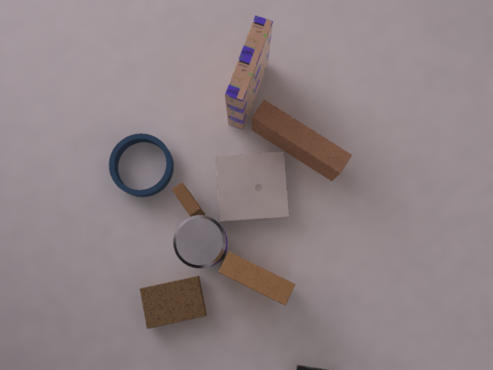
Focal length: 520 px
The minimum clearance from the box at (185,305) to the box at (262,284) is 3.5 centimeters.
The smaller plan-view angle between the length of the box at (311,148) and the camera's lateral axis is 33°.
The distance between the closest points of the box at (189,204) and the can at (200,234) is 0.4 centimeters.
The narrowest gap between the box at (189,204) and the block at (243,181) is 2.1 centimeters.
